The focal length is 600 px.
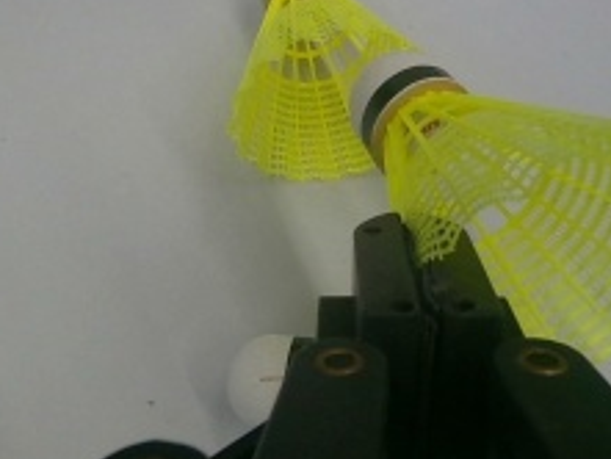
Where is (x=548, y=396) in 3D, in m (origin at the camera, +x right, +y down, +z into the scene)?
(0.027, 0.019, 0.065)

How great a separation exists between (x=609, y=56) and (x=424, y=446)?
0.227m

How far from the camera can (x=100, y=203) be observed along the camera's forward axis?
0.191 metres

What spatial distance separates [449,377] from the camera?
7.9 centimetres

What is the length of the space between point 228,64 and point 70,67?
0.167 ft

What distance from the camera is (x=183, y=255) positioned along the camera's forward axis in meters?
0.191

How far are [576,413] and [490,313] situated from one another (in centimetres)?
1.8

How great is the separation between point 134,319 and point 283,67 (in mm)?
90

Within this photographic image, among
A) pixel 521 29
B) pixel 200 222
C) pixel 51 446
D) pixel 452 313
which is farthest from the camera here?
pixel 521 29

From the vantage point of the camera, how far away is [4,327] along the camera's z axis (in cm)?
17.6

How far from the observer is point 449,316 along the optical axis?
7.7cm

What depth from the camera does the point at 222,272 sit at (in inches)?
7.53

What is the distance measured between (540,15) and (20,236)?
216 millimetres

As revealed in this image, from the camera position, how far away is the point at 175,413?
0.580 ft

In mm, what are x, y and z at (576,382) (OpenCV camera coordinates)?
(31, 18, 67)

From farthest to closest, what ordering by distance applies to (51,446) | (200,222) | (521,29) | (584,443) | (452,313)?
(521,29)
(200,222)
(51,446)
(452,313)
(584,443)

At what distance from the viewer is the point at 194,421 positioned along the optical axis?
0.177m

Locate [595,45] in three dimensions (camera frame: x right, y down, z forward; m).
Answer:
(0.125, -0.079, 0.248)

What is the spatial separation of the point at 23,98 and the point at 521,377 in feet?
0.593

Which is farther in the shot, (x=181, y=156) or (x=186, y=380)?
(x=181, y=156)

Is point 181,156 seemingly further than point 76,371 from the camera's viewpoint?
Yes

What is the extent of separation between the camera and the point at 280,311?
19.1 centimetres
